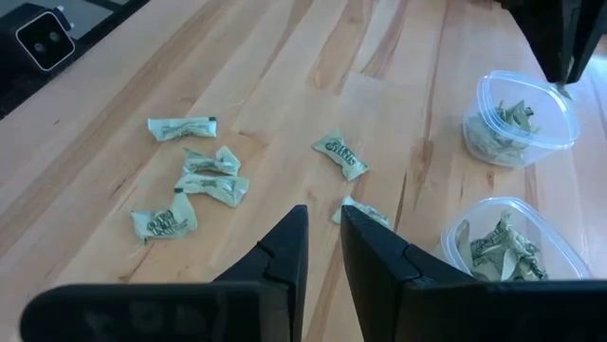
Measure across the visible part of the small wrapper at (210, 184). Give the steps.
Physical span ~ 5.0 cm
Opposite edges: (183, 176), (243, 194)
Apparent span = sqrt((243 - 183)**2 + (194 - 176)**2) = 63 px
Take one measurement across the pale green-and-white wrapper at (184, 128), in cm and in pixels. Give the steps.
Physical span ~ 5.7 cm
Opposite edges: (150, 130), (215, 127)
Apparent span = sqrt((215 - 150)**2 + (130 - 127)**2) = 65 px
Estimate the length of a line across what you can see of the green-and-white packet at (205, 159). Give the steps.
Physical span ~ 4.6 cm
Opposite edges: (185, 159), (239, 161)
Apparent span = sqrt((239 - 185)**2 + (161 - 159)**2) = 54 px
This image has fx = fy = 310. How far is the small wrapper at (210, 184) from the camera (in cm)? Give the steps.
Distance = focal length * physical span / apparent span = 310 * 5.0 / 63 = 24.6 cm
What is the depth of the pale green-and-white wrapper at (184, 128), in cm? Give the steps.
Distance = focal length * physical span / apparent span = 310 * 5.7 / 65 = 27.2 cm
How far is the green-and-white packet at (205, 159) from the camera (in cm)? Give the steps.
Distance = focal length * physical span / apparent span = 310 * 4.6 / 54 = 26.4 cm
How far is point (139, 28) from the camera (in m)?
0.36
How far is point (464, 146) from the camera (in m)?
0.32
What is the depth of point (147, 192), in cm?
25.6
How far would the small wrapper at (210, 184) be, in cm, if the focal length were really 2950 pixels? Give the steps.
Distance = focal length * physical span / apparent span = 2950 * 5.0 / 63 = 234.1 cm
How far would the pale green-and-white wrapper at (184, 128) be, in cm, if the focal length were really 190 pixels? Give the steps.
Distance = focal length * physical span / apparent span = 190 * 5.7 / 65 = 16.7 cm
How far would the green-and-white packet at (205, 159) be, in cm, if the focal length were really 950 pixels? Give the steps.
Distance = focal length * physical span / apparent span = 950 * 4.6 / 54 = 80.9 cm
